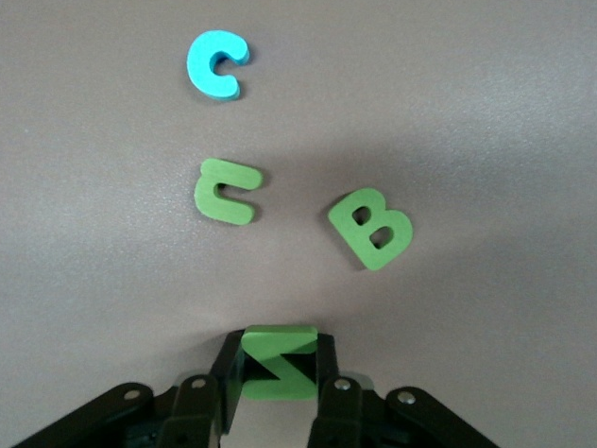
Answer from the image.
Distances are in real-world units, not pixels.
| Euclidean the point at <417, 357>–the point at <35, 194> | 6.9 in. |
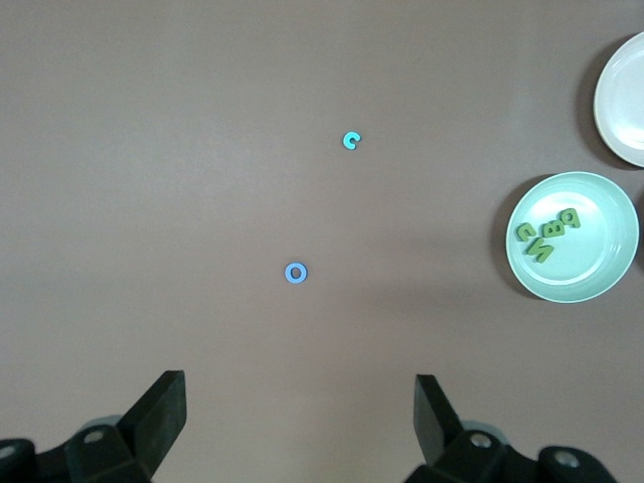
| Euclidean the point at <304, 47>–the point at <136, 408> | 22.4 in. |
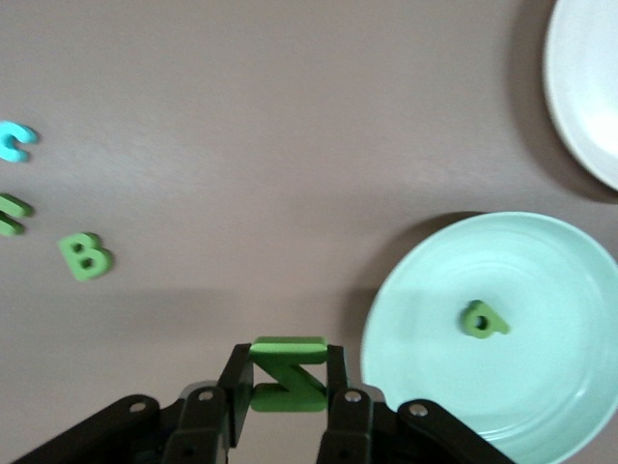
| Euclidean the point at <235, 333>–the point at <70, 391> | 5.0 in. |
